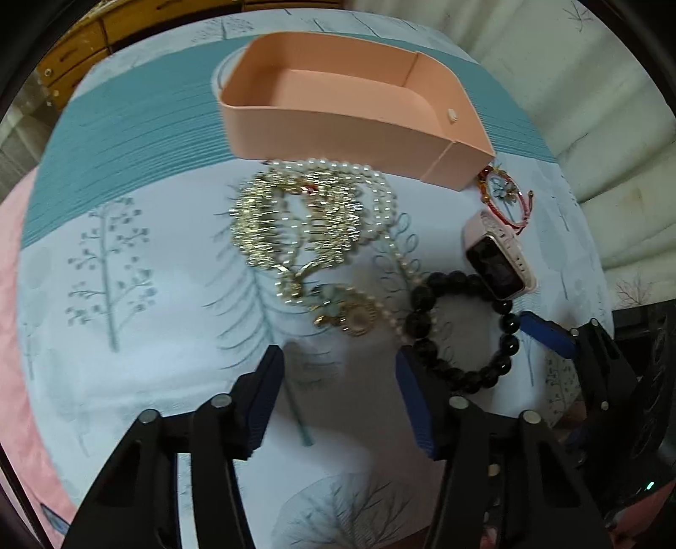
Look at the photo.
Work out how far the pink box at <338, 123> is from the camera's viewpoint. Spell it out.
Twelve centimetres

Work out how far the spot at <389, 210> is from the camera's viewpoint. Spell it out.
Sixteen centimetres

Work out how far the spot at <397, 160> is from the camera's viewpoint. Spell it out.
Fifteen centimetres

